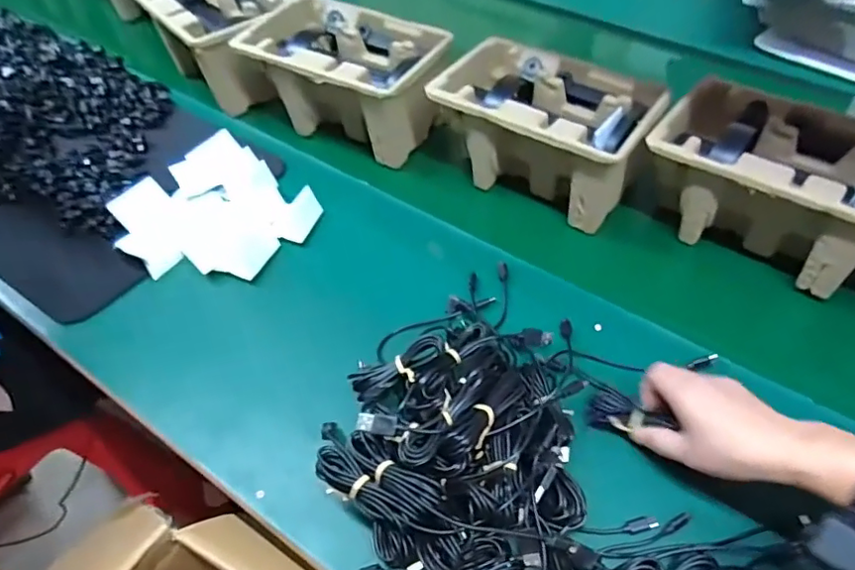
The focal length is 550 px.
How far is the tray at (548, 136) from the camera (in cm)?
61.9
